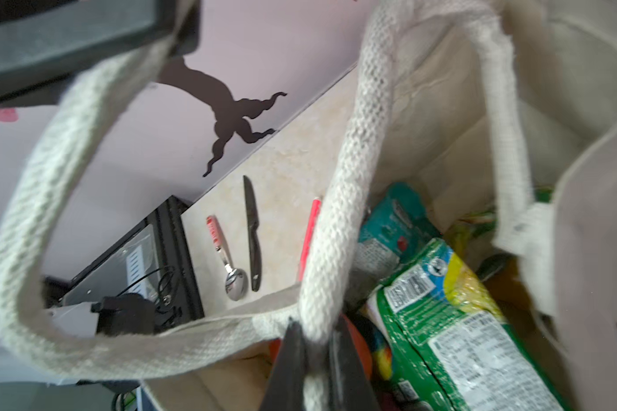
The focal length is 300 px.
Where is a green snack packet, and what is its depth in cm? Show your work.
Location: (454, 362)
Opposite edges: (423, 402), (515, 336)
Size in pixels = √((515 - 423)² + (402 - 336)²) = 113 px
True size ≈ 7.5 cm
Distance from the camera = focal length × true size / size in pixels = 300 × 7.5 / 113 = 19.9 cm
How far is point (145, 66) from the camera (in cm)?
7.1
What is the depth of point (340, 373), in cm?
7.0
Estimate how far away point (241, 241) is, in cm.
50.7
